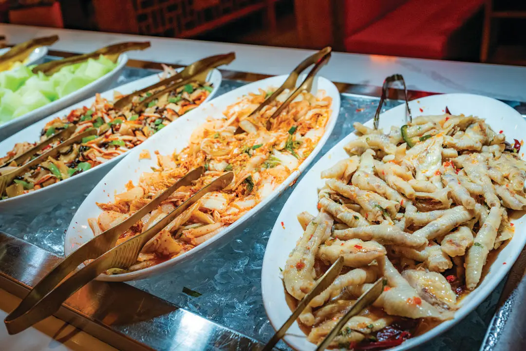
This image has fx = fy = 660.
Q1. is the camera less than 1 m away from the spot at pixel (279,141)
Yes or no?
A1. Yes

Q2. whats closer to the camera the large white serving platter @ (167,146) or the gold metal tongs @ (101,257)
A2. The gold metal tongs is closer to the camera.

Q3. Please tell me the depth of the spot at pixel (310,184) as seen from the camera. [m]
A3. Approximately 0.683 m.

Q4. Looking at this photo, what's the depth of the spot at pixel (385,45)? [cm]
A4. Estimated at 100.6 cm.

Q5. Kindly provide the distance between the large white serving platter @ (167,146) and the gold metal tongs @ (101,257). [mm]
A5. Close to 263 mm.

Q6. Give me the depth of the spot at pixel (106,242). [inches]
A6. Maybe 25.1 in.

